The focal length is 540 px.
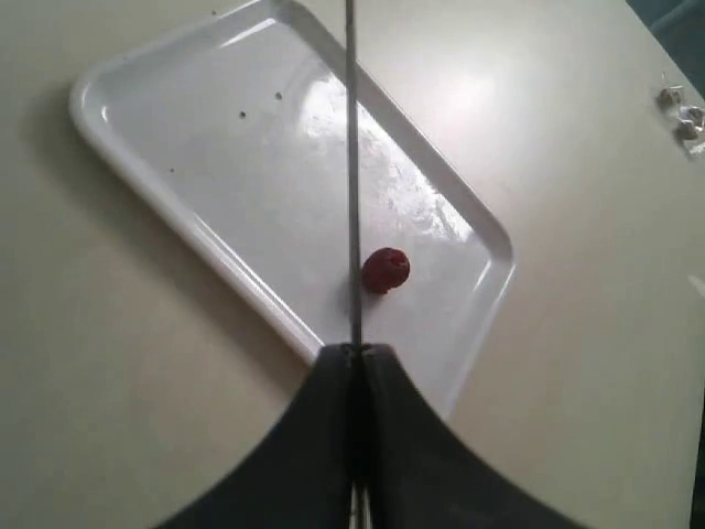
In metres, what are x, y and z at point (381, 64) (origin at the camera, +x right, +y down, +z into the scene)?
(0.023, -0.132, 0.411)

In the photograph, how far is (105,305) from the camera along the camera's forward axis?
0.770 ft

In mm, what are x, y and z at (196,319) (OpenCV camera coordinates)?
(-72, 37, 254)

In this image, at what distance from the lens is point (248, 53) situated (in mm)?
336

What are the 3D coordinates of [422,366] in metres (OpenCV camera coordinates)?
(0.042, 0.074, 0.318)

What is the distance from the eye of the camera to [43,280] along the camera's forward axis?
0.738 ft

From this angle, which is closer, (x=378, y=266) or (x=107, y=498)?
(x=107, y=498)

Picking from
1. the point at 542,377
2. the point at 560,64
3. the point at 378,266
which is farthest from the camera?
the point at 560,64

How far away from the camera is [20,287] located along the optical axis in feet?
0.720

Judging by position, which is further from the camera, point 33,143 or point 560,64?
point 560,64

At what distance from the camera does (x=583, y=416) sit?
385mm

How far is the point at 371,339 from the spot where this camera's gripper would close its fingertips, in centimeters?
18.7

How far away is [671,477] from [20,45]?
50.8 cm

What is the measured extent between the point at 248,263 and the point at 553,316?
247 millimetres

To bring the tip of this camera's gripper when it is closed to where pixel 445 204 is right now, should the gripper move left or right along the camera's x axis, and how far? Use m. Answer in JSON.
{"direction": "right", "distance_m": 0.066}

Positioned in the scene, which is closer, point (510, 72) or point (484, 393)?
point (484, 393)

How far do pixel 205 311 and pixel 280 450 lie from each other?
192 millimetres

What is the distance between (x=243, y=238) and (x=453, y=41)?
30.2 cm

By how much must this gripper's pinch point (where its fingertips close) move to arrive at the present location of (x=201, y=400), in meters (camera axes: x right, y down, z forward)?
(-0.068, 0.039, 0.122)

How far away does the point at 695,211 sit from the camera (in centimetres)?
63.5

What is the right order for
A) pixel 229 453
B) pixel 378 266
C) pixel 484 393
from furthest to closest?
pixel 484 393 > pixel 378 266 > pixel 229 453

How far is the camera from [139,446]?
0.221 m

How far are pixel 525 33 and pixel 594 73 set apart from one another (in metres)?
0.115

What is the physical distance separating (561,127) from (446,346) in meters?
0.302

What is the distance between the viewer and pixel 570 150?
52.4 centimetres

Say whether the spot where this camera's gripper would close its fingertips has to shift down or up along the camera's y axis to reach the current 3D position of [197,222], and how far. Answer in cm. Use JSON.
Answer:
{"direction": "up", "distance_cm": 4.1}

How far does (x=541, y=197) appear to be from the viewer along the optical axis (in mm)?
464
